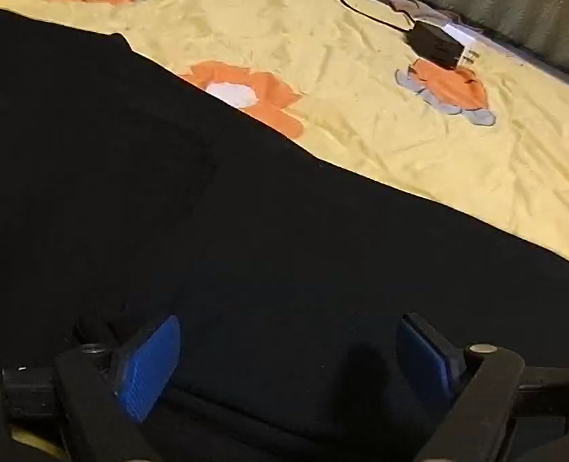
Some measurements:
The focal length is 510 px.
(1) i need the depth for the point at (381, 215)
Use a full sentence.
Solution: From the lens, the point at (381, 215) is about 232 mm away.
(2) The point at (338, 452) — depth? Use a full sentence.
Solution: The point at (338, 452) is at a depth of 145 mm.
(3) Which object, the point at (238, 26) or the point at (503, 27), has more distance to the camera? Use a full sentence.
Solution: Seen from the camera, of the point at (238, 26) and the point at (503, 27) the further one is the point at (503, 27).
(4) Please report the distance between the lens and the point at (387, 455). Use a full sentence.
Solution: The camera is separated from the point at (387, 455) by 147 mm.
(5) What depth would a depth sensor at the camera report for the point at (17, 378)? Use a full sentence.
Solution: From where the picture was taken, the point at (17, 378) is about 87 mm away.
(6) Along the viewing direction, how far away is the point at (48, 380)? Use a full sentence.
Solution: The depth of the point at (48, 380) is 88 mm.
